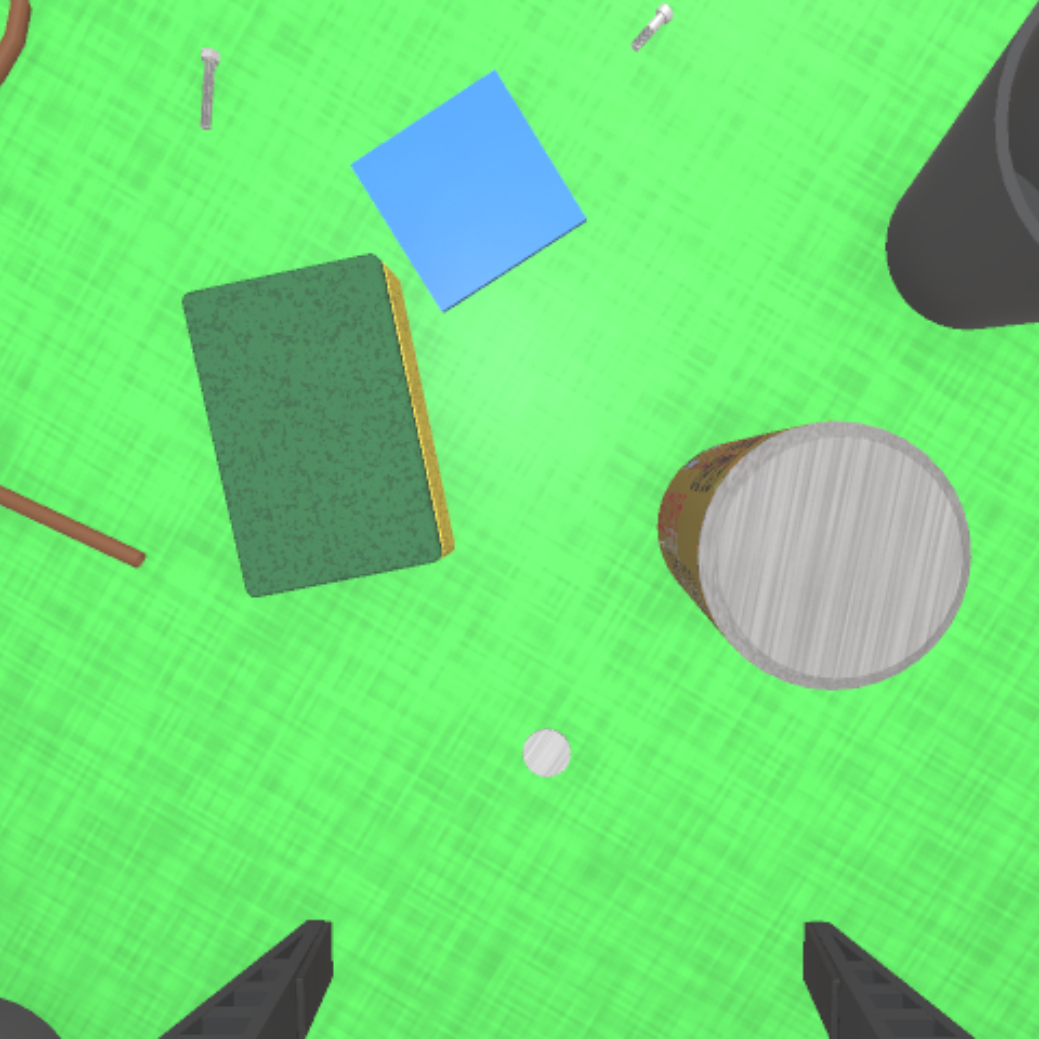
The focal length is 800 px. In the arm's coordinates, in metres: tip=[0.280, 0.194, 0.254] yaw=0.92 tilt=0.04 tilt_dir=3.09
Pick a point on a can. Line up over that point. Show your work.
Can: at (819, 550)
Spot straight below the gripper: (577, 704)
Gap right in the image ≈ 0.059 m
Gap up in the image ≈ 0.073 m
Image right, in the arm's axes = (cos(yaw), sin(yaw)) = (cos(0.92), sin(0.92)) = (0.606, 0.796)
Image up, in the arm's axes = (-sin(yaw), cos(yaw)) = (-0.796, 0.606)
Move = gap right × image right + gap up × image up = 0.059 × (0.606, 0.796) + 0.073 × (-0.796, 0.606) = (-0.022, 0.091) m
Target = tip + move = (0.280, 0.194) + (-0.022, 0.091) = (0.258, 0.285) m
Distance to move = √((-0.022)² + 0.091²) = 0.094 m
Already lined up (within 0.02 m)? 0.094 ≥ 0.02, so no
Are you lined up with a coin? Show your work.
Coin: at (546, 752)
Spot straight below the gripper: (577, 704)
Gap right in the image ≈ -0.012 m
Gap up in the image ≈ -0.018 m
Image right, in the arm's axes = (cos(yaw), sin(yaw)) = (cos(0.92), sin(0.92)) = (0.606, 0.796)
Image up, in the arm's axes = (-sin(yaw), cos(yaw)) = (-0.796, 0.606)
Move = gap right × image right + gap up × image up = -0.012 × (0.606, 0.796) + (-0.018) × (-0.796, 0.606) = (0.007, -0.020) m
Target = tip + move = (0.280, 0.194) + (0.007, -0.020) = (0.287, 0.174) m
Distance to move = √(0.007² + (-0.020)²) = 0.021 m
Lined up (within 0.02 m)? 0.021 ≥ 0.02, so no
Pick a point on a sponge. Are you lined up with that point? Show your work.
Sponge: at (319, 425)
Spot straight below the gripper: (577, 704)
Gap right in the image ≈ -0.091 m
Gap up in the image ≈ 0.109 m
Image right, in the arm's axes = (cos(yaw), sin(yaw)) = (cos(0.92), sin(0.92)) = (0.606, 0.796)
Image up, in the arm's axes = (-sin(yaw), cos(yaw)) = (-0.796, 0.606)
Move = gap right × image right + gap up × image up = -0.091 × (0.606, 0.796) + 0.109 × (-0.796, 0.606) = (-0.142, -0.006) m
Target = tip + move = (0.280, 0.194) + (-0.142, -0.006) = (0.138, 0.188) m
Distance to move = √((-0.142)² + (-0.006)²) = 0.142 m
Lined up (within 0.02 m)? 0.142 ≥ 0.02, so no
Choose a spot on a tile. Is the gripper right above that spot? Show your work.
Tile: at (468, 191)
Spot straight below the gripper: (577, 704)
Gap right in the image ≈ -0.041 m
Gap up in the image ≈ 0.200 m
Image right, in the arm's axes = (cos(yaw), sin(yaw)) = (cos(0.92), sin(0.92)) = (0.606, 0.796)
Image up, in the arm's axes = (-sin(yaw), cos(yaw)) = (-0.796, 0.606)
Move = gap right × image right + gap up × image up = -0.041 × (0.606, 0.796) + 0.200 × (-0.796, 0.606) = (-0.184, 0.089) m
Target = tip + move = (0.280, 0.194) + (-0.184, 0.089) = (0.096, 0.283) m
Distance to move = √((-0.184)² + 0.089²) = 0.204 m
Lined up (within 0.02 m)? 0.204 ≥ 0.02, so no
